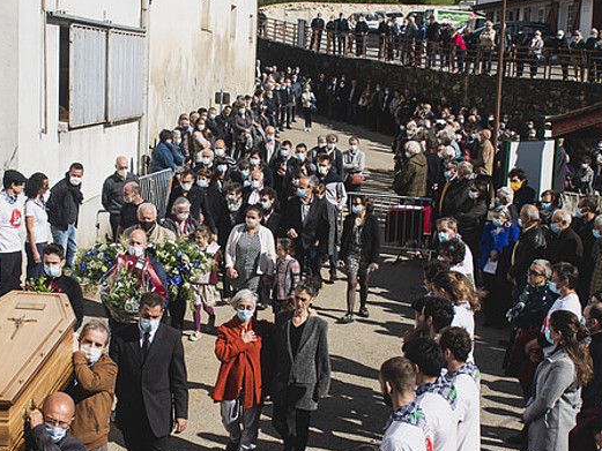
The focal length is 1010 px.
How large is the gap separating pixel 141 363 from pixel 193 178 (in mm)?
7904

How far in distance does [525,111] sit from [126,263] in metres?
20.5

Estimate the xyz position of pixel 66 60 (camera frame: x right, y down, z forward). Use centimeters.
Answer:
(-365, -257, 1555)

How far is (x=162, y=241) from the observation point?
450 inches

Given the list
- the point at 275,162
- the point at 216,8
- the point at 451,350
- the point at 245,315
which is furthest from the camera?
the point at 216,8

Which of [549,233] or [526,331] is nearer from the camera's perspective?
[526,331]

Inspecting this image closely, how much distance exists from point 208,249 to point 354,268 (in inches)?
113

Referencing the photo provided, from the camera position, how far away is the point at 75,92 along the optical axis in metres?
15.8

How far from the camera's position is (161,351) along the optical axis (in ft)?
24.5

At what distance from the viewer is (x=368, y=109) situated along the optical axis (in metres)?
37.5

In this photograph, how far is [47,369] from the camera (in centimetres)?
645

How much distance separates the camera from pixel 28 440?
18.1ft

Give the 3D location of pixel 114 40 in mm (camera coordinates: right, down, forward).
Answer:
(-3338, -3315, 17981)

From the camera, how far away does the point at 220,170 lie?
55.7 feet

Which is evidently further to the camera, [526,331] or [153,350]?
[526,331]

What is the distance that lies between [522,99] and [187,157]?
12645 mm

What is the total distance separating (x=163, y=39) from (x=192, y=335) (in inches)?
475

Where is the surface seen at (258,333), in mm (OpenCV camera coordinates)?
(-372, 932, 8702)

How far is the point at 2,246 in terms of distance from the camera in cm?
1190

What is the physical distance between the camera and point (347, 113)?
39.7 meters

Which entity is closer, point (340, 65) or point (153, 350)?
point (153, 350)

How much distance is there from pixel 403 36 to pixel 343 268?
2645cm

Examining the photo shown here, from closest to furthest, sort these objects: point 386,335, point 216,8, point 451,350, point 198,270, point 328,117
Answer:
point 451,350 < point 198,270 < point 386,335 < point 216,8 < point 328,117
